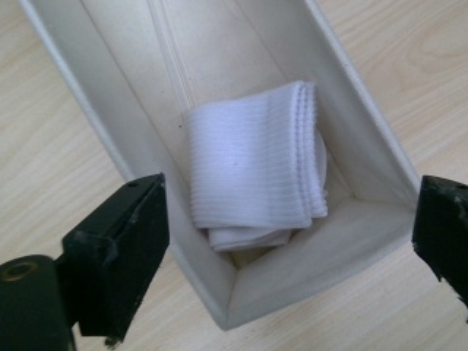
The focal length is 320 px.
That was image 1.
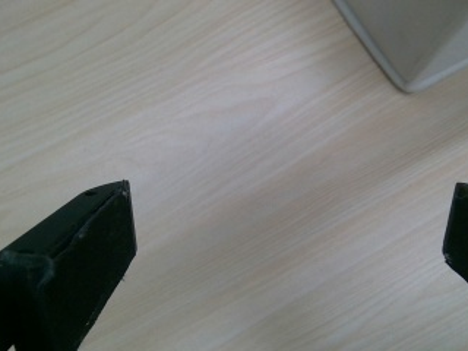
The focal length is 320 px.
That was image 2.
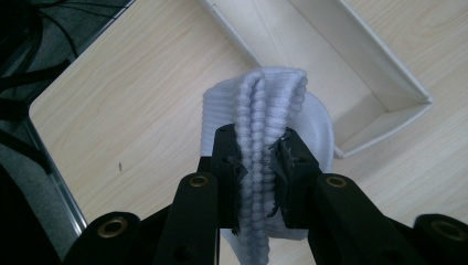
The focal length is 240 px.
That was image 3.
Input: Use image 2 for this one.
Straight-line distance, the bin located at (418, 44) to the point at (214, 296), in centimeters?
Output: 21 cm
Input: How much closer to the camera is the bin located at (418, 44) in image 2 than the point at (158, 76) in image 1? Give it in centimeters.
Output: 5 cm
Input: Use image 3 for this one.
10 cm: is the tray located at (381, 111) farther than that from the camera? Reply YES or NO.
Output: YES
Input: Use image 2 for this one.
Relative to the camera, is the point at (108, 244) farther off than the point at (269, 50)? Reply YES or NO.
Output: NO
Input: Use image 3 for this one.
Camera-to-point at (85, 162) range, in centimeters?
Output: 42 cm
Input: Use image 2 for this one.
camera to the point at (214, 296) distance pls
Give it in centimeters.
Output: 21 cm
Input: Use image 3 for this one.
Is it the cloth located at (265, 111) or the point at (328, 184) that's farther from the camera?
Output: the cloth located at (265, 111)
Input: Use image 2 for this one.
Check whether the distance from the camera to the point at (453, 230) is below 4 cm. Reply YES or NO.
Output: NO
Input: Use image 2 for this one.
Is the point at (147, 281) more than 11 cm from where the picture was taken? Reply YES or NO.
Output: YES
